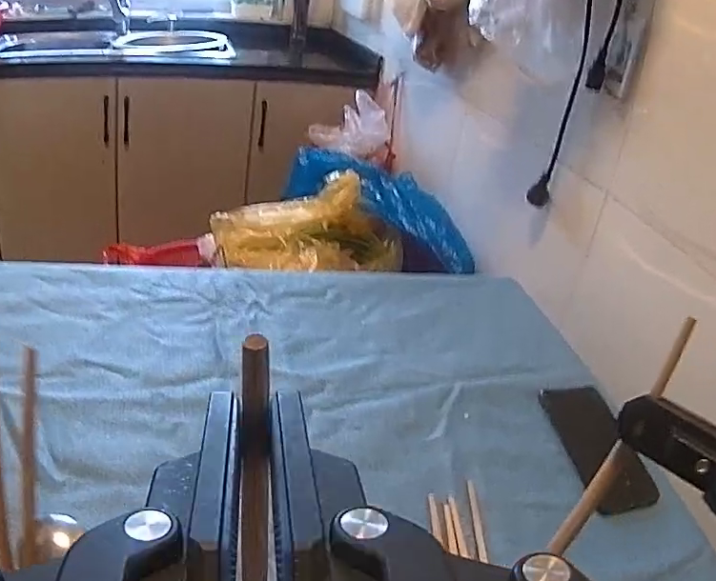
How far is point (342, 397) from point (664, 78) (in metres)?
0.549

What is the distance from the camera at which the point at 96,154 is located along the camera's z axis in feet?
4.719

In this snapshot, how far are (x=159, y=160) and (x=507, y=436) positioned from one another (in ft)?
4.187

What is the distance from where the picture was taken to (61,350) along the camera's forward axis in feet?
1.665

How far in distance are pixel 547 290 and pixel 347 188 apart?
1.303 ft

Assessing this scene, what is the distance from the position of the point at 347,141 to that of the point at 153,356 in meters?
0.965

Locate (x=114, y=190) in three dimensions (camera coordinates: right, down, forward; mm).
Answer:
(-670, -279, 1510)

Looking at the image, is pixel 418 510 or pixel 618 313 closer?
pixel 418 510

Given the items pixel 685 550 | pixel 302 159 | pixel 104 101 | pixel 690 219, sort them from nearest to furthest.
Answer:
pixel 685 550, pixel 690 219, pixel 302 159, pixel 104 101

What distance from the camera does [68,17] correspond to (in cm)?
165.4

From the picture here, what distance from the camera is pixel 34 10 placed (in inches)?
64.95

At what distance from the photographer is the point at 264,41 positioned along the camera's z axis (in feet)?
5.716

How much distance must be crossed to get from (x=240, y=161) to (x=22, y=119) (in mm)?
619

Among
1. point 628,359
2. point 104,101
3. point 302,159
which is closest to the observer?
point 628,359

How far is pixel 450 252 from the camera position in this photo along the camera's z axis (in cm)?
106.9

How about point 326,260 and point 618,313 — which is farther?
point 326,260

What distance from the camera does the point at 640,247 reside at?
70.3cm

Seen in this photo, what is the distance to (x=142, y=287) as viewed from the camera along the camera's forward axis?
2.050 ft

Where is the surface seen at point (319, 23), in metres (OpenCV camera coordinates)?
(-0.110, -0.933, 1.902)

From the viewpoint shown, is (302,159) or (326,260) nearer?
(326,260)

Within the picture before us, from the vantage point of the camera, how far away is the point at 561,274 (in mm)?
866

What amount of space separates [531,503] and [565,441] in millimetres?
94

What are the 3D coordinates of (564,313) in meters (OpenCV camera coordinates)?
(0.317, 0.038, 0.855)
